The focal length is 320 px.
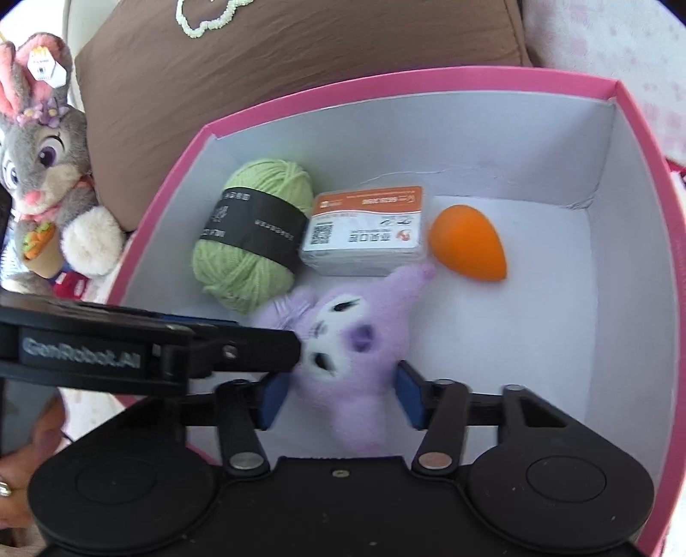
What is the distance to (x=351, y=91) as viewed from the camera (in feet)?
0.504

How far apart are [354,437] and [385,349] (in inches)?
1.71

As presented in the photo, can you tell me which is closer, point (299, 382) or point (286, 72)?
point (299, 382)

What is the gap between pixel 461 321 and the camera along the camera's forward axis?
0.178 meters

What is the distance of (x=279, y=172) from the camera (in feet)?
0.680

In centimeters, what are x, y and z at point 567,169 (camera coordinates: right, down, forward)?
(13.6, -7.7, 14.4)

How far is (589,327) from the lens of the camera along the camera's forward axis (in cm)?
14.2

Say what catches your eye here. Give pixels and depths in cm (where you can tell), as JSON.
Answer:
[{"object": "grey bunny toy", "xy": [39, 172]}, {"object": "plush", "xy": [356, 343], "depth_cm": 14.2}, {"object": "brown cushion", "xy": [300, 64], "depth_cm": 19.0}]

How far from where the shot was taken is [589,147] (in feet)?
0.395

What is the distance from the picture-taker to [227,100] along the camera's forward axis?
9.03 inches

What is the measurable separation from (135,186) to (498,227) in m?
0.429

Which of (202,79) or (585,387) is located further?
(202,79)

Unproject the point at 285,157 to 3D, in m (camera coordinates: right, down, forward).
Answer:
(-0.041, -0.105, 0.220)

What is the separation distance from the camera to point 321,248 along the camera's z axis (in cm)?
20.5

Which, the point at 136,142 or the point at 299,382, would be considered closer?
the point at 299,382

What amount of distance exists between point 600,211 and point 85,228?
1.955ft

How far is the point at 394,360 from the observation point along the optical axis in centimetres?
14.3

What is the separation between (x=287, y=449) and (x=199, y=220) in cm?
17.9
